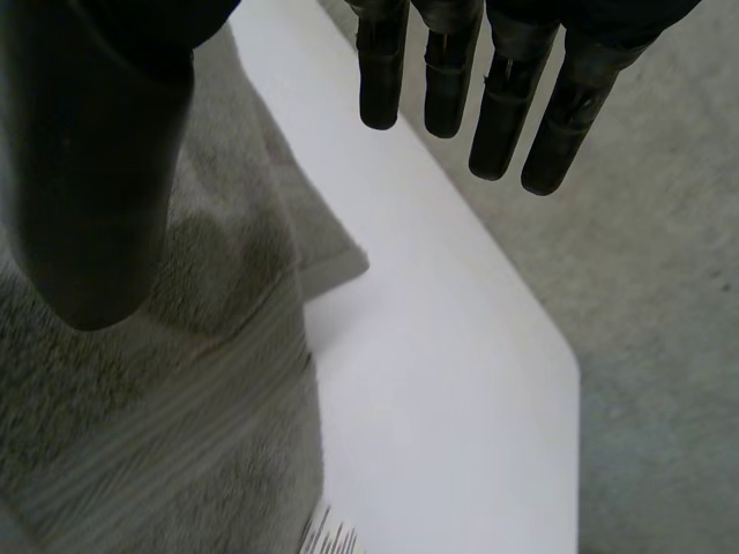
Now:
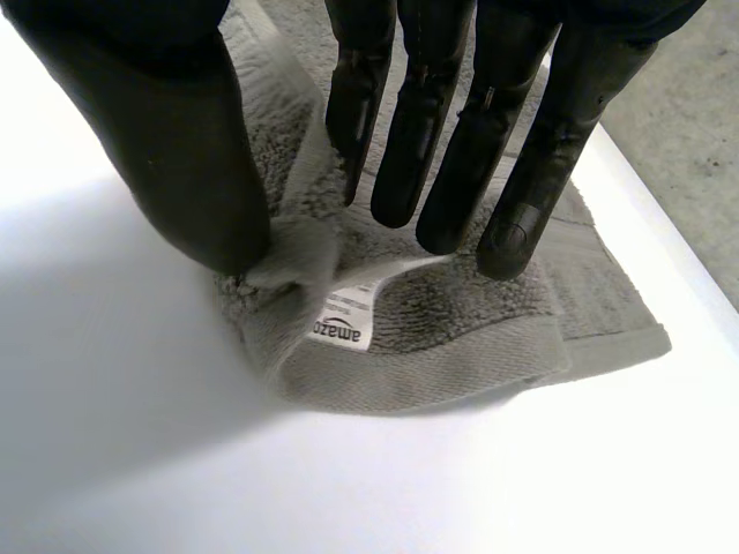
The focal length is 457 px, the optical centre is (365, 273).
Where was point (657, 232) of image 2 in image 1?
[403, 155]
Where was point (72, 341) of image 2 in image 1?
out of view
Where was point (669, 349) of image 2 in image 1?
[367, 266]
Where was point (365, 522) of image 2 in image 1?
out of view
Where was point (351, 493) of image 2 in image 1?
out of view
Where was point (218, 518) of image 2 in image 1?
out of view
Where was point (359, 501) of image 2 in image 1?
out of view
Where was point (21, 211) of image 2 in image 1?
out of view
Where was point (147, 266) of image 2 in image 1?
out of view
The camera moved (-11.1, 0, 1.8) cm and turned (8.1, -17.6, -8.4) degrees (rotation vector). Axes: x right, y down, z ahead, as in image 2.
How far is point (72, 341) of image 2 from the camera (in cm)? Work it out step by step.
In image 1: out of view, so can't triangulate
Depth ≈ 15.4 cm
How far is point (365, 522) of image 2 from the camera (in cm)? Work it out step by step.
In image 1: out of view, so can't triangulate
Depth ≈ 16.9 cm
